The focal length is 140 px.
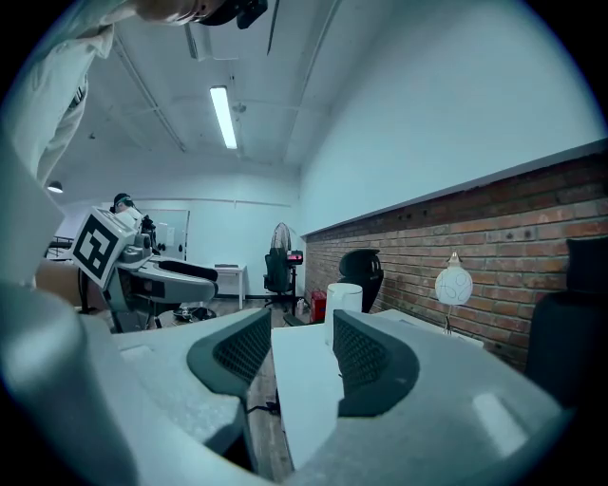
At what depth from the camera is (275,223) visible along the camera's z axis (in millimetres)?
3069

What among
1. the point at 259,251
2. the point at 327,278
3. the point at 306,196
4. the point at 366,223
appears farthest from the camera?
the point at 259,251

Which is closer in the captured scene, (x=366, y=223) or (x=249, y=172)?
(x=366, y=223)

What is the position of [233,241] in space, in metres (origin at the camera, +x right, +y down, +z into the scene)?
(-1.417, -0.016, 2.848)

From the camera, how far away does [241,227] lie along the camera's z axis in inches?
114.31

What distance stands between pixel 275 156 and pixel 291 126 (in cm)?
96.9

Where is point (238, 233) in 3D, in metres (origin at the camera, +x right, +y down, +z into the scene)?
(-1.304, -0.175, 2.883)

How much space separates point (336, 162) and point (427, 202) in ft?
3.67

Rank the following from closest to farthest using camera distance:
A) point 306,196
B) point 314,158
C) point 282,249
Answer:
point 282,249 < point 314,158 < point 306,196

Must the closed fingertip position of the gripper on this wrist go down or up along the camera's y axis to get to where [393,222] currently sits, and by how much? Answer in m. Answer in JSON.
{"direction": "up", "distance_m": 0.195}

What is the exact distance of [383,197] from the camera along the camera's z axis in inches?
34.12

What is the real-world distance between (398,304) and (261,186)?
3150 mm

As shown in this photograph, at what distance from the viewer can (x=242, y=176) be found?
9.629 feet

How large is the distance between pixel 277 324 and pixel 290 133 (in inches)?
122.42

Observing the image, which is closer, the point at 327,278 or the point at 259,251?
the point at 327,278

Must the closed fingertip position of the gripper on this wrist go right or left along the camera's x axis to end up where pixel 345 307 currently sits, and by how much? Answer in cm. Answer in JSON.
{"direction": "right", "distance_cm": 15.6}

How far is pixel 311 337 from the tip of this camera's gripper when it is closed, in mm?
606

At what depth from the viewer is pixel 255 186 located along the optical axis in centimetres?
299.4

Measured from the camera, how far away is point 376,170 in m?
0.91

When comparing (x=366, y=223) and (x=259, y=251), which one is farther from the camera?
(x=259, y=251)

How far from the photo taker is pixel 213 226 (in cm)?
276.6

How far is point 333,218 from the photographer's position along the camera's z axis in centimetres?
156.5

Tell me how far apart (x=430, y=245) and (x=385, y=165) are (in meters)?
0.59

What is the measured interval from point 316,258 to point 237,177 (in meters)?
2.46

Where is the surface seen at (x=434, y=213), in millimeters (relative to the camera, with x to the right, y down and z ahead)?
(740, -163, 627)

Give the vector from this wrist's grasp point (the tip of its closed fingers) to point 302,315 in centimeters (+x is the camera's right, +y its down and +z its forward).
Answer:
(2.8, 116.9, 214.9)

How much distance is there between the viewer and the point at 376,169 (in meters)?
0.91
